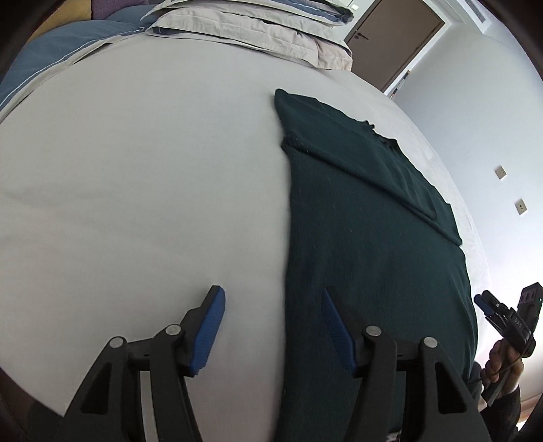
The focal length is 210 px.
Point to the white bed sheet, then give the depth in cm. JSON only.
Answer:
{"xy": [136, 177], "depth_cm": 13.6}

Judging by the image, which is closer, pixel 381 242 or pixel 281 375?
pixel 281 375

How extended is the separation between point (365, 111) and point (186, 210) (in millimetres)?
617

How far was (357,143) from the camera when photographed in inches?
11.70

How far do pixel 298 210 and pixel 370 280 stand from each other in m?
0.093

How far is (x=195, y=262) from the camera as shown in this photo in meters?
0.129

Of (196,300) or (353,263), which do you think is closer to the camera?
(196,300)

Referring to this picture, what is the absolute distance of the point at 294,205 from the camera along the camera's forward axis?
0.179m

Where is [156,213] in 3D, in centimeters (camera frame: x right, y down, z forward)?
(-8.3, -1.6, 13.1)

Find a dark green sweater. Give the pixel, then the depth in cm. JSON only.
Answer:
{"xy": [373, 245], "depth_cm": 19.8}

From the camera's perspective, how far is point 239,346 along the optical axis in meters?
0.114

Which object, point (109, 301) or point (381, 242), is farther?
point (381, 242)

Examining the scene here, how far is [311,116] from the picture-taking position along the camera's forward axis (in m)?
0.276

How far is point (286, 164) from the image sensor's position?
21.0 centimetres

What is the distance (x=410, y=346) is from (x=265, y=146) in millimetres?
218

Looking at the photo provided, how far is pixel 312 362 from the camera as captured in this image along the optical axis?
0.115m

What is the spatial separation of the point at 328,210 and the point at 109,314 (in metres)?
0.194

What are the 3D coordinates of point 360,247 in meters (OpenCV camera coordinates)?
(0.085, 0.011, 0.187)

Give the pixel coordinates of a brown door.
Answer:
[397,37]

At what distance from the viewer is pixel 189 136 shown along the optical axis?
0.584ft
